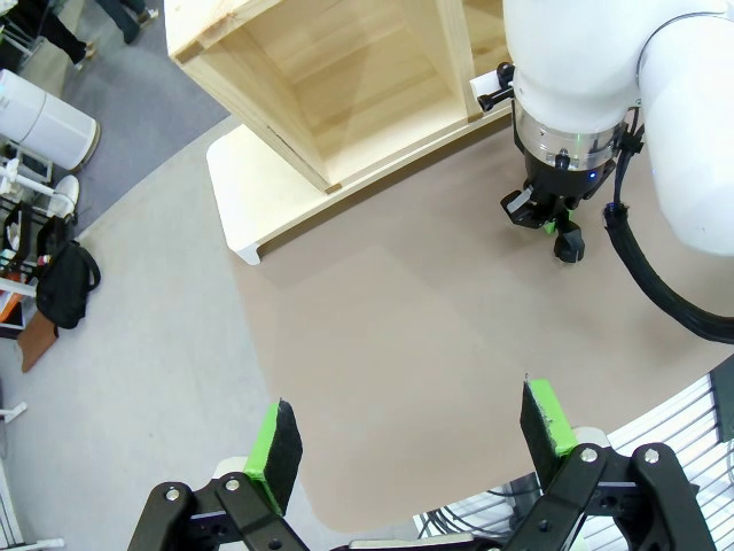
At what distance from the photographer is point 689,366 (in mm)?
381

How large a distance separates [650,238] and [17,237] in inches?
98.49

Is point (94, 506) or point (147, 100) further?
point (147, 100)

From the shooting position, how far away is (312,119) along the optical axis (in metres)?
0.512

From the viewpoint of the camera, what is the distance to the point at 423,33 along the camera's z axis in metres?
0.419

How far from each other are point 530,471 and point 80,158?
2.645 meters

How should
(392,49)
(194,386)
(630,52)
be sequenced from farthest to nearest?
(194,386) → (392,49) → (630,52)

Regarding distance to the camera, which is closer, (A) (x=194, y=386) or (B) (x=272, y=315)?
(B) (x=272, y=315)

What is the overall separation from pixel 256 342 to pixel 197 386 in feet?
3.681

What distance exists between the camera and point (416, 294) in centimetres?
50.4

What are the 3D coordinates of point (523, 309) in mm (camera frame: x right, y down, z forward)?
(182, 32, 461)

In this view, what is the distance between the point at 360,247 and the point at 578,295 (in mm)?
279

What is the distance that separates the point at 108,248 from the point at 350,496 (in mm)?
1903

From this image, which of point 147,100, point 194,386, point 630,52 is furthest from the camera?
point 147,100

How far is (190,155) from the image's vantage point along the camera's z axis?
1720 millimetres

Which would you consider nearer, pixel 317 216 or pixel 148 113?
pixel 317 216

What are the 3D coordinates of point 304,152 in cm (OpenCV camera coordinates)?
(-6.7, -13.8, 42.7)

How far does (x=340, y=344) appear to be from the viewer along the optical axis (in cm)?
52.3

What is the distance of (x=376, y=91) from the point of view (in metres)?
0.493

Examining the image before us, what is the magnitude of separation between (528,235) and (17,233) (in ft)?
7.643

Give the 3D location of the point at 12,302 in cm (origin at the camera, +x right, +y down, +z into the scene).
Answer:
(-210.4, 12.3, 181.4)

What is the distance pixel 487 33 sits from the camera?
18.06 inches

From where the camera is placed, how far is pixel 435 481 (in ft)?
1.493
